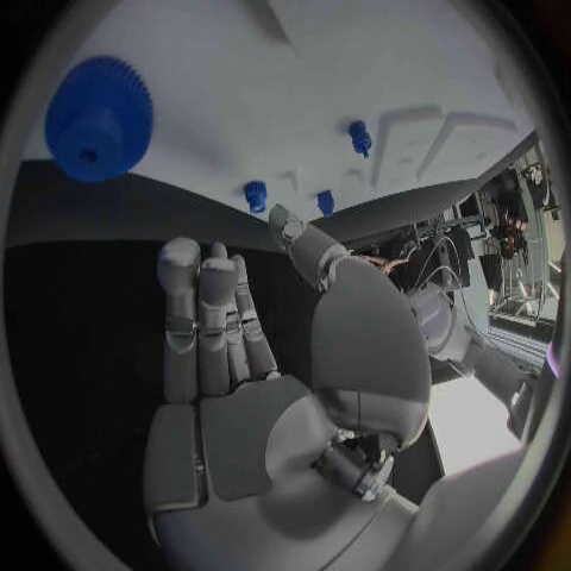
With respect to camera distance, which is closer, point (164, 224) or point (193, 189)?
point (193, 189)

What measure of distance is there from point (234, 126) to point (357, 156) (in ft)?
0.369

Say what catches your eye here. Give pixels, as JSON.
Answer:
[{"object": "blue gear", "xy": [99, 117]}]

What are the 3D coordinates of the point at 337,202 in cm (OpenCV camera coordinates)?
(8.6, -10.1, 22.3)

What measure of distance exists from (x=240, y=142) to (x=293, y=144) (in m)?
0.039

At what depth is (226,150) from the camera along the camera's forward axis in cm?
9.5

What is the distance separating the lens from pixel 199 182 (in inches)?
4.59

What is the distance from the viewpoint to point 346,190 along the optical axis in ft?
0.629

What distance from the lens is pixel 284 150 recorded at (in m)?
0.108

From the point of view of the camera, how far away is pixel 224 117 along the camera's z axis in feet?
0.226

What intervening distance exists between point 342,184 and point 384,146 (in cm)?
7.7

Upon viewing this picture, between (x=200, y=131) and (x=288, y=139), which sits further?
(x=288, y=139)

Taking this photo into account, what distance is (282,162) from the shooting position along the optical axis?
0.122 metres

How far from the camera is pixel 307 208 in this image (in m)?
0.228

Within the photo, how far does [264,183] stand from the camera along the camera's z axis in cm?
14.4

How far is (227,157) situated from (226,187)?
0.037 m

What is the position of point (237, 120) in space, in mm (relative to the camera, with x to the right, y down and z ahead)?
(-26, -79, 74)
